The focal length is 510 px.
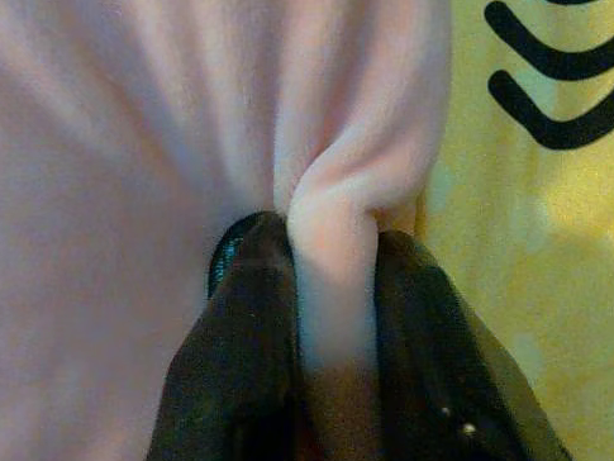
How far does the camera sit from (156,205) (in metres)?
0.09

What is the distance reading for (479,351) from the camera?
0.07 meters

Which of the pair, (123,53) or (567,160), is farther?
(567,160)

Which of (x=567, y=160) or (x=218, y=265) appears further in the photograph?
(x=567, y=160)

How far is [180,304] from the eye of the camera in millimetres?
98

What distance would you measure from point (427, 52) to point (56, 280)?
0.07 m

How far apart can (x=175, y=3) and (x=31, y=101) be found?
27 millimetres

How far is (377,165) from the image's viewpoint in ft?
0.28

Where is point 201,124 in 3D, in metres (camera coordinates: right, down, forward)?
(-0.018, -0.018, 0.087)

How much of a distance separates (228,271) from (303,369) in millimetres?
18

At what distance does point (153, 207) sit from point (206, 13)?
0.04 meters

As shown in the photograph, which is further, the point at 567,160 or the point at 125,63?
the point at 567,160

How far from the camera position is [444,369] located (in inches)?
2.54

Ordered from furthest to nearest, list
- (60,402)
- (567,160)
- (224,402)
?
(567,160)
(60,402)
(224,402)

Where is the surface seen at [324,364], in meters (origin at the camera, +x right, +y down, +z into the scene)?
(0.003, 0.020, 0.078)

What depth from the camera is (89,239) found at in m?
0.09

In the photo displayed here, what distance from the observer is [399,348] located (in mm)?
70

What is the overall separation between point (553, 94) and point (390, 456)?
0.335 ft

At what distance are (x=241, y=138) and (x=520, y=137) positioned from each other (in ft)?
0.25

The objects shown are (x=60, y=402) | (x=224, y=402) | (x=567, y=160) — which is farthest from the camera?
(x=567, y=160)

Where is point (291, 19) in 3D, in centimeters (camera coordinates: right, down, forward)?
(-0.2, -3.3, 7.9)

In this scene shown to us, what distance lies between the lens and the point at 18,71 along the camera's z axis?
7.4cm

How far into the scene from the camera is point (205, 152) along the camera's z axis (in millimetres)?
90
